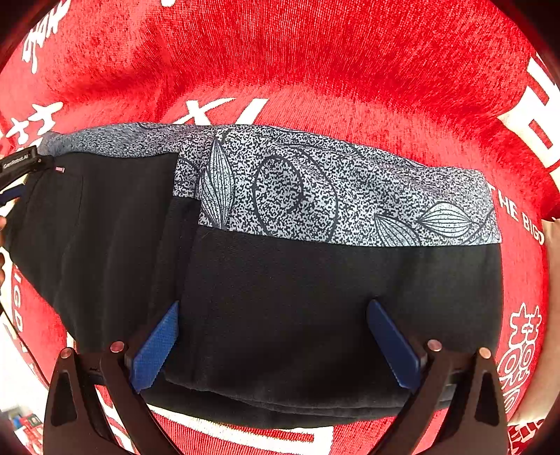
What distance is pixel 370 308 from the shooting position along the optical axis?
0.096 meters

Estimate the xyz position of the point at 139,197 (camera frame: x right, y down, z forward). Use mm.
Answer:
(-92, -27, 123)

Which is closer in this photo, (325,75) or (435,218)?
(435,218)

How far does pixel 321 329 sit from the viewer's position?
0.321 ft

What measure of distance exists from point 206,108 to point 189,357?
21.1 centimetres

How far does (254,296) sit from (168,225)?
0.227 ft

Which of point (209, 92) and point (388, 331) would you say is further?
point (209, 92)

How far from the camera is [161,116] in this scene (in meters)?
0.201

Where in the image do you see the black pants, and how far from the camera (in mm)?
(280, 287), 106 mm

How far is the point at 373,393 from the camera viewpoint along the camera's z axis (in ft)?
0.269

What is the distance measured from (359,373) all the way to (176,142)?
0.593ft

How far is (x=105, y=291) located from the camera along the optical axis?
0.111 metres

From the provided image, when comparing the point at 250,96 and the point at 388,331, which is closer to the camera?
the point at 388,331

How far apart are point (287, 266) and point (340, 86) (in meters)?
0.181

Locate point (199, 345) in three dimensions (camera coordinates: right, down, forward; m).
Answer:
(-0.040, 0.056, 0.098)

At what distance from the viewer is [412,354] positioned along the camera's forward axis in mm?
59

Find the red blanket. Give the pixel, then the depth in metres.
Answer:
[315,63], 0.145 metres

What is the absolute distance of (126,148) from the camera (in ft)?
0.457

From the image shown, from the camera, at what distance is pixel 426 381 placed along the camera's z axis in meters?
0.045

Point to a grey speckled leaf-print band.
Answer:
(315, 196)
